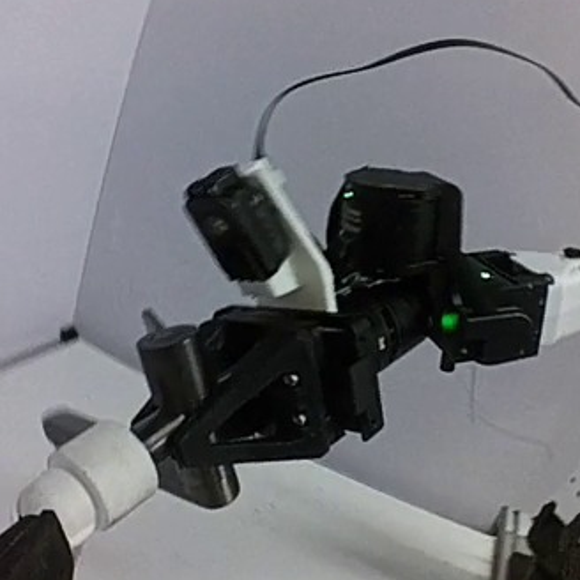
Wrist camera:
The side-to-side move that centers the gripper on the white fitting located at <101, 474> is 8 centimetres to the left.
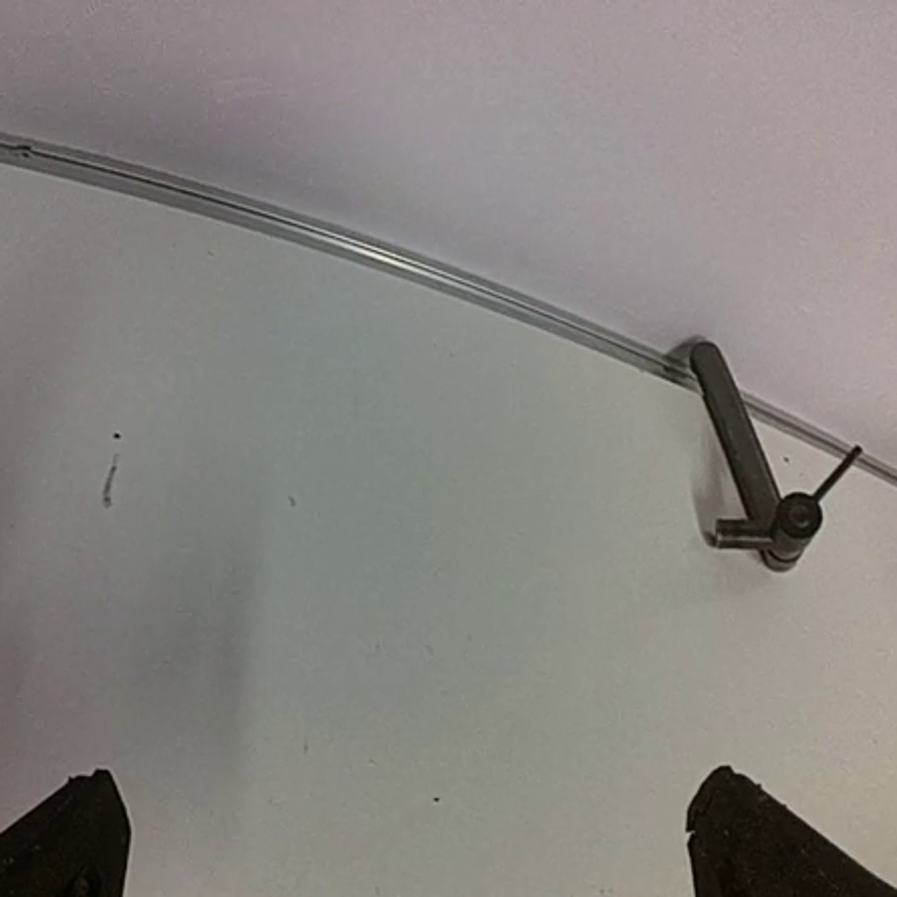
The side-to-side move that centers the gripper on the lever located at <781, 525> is 23 centimetres to the right.
